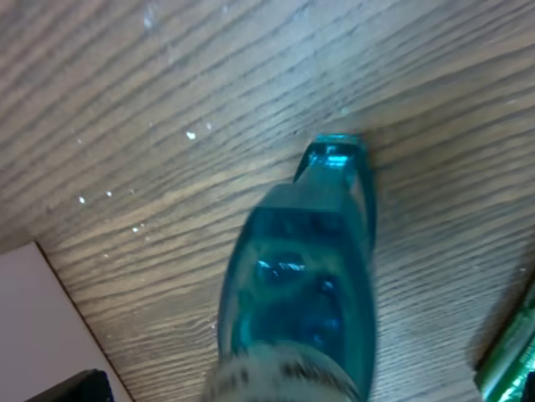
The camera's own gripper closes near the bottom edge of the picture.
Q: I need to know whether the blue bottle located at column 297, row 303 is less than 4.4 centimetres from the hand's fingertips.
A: Yes
